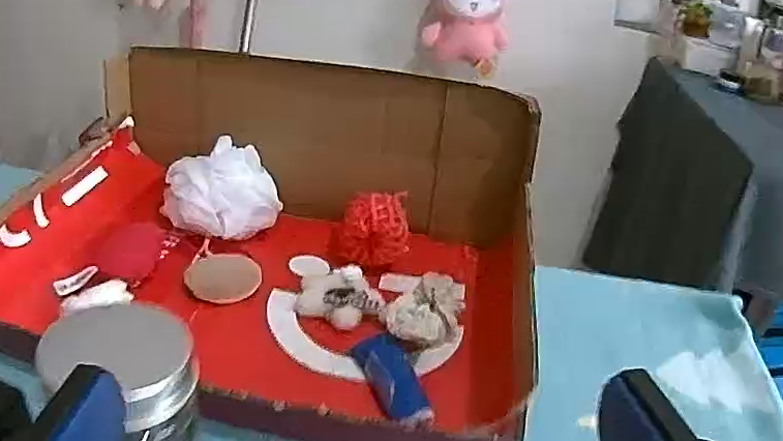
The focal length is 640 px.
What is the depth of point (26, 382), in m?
0.344
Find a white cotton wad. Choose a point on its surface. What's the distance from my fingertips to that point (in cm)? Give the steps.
Where the fingertips would meet: at (362, 374), depth: about 12.9 cm
White cotton wad: at (220, 195), depth: about 48.2 cm
Forward = object depth - fingertip depth = 48.2 - 12.9 = 35.3 cm
Right of the fingertips: about -10.5 cm
Down from the fingertips: about -3.9 cm
Distance = sqrt(forward^2 + right^2 + down^2) = sqrt(35.3^2 + (-10.5)^2 + (-3.9)^2) = 37.0 cm
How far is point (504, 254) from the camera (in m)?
0.501
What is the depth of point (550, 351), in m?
0.425
